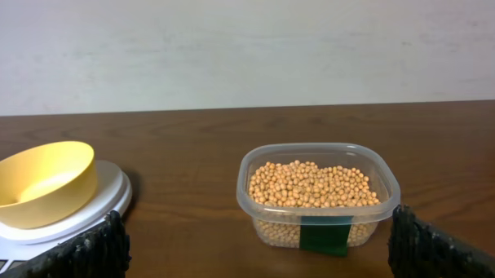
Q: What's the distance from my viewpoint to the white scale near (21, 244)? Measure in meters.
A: 0.273 m.
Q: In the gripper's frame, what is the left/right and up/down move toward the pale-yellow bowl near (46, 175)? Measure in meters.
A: Left: 0.266 m, down: 0.103 m.
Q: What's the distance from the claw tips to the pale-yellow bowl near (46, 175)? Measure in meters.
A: 0.357 m.
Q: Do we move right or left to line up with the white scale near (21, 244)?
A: Left.
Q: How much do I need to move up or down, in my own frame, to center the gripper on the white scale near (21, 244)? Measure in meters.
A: Down: 0.136 m.
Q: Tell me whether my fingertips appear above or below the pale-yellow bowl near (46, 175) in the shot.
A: Below.
